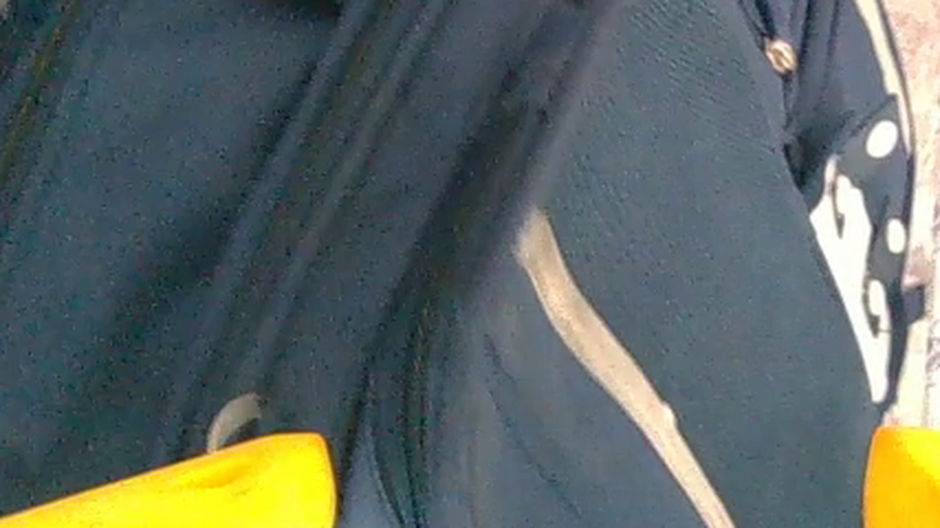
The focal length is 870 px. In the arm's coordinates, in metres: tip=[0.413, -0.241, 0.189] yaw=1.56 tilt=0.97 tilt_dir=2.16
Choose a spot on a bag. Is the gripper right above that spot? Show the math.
Bag: at (500, 181)
Where the gripper would land: (293, 396)
Offset right in the picture: about 0.028 m
Offset up in the picture: about 0.033 m
Picture right, in the arm's axes = (cos(yaw), sin(yaw)) = (cos(1.56), sin(1.56)) = (0.011, 1.000)
Picture up, in the arm's axes = (-sin(yaw), cos(yaw)) = (-1.000, 0.011)
Move = offset right * picture right + offset up * picture up = 0.028 * (0.011, 1.000) + 0.033 * (-1.000, 0.011) = (-0.033, 0.028) m
New position = tip + move = (0.413, -0.241) + (-0.033, 0.028) = (0.380, -0.213) m
Length of the move = sqrt((-0.033)^2 + 0.028^2) = 0.043 m
Lined up (within 0.02 m)? 0.043 >= 0.02, so no
